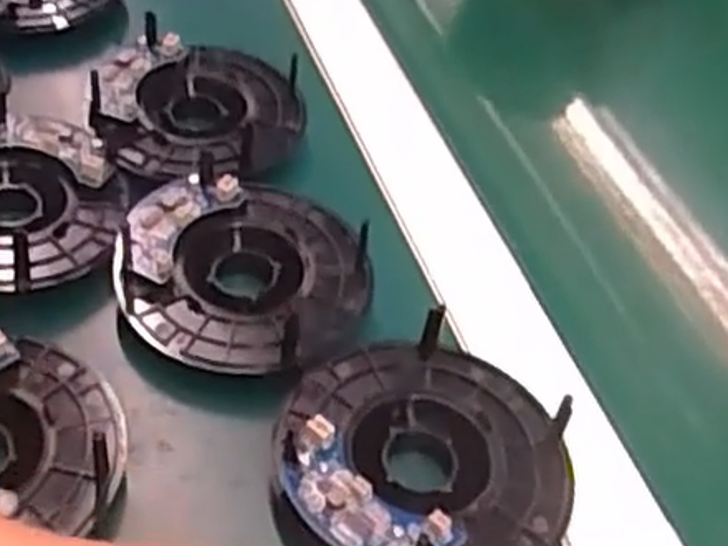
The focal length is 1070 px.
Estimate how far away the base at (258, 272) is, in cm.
43.2
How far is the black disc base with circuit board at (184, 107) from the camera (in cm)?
50.0
